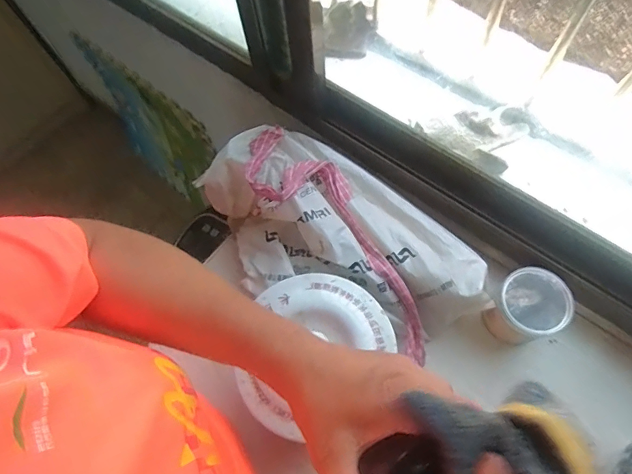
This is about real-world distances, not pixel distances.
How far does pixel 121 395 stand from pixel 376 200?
0.429 m

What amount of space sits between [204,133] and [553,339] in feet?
2.933

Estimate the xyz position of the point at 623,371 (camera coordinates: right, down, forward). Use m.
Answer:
(0.404, 0.176, 0.535)

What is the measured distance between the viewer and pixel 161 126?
4.119 ft

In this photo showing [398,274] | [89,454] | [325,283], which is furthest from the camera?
[398,274]

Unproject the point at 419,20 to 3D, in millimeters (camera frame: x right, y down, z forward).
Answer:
(174, -363, 684)

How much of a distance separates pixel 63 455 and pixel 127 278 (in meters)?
0.130

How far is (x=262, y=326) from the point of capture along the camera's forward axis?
0.300 meters

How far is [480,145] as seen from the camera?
648mm

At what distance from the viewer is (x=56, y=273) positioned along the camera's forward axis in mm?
266

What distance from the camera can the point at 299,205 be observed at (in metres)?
0.539

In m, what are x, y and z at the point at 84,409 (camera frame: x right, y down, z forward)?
(-0.127, 0.095, 0.224)

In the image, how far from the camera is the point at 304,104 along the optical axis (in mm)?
665

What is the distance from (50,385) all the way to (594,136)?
0.739 metres

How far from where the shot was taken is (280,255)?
0.562 meters

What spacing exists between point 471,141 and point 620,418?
424mm

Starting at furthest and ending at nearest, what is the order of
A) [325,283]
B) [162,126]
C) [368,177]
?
[162,126], [368,177], [325,283]

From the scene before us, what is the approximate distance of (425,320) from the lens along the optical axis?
1.849 ft

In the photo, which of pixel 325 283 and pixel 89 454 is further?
pixel 325 283

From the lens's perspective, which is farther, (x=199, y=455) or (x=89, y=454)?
(x=199, y=455)

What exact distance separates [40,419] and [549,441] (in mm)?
256

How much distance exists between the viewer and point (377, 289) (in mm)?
540

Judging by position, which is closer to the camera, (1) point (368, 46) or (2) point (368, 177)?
(2) point (368, 177)
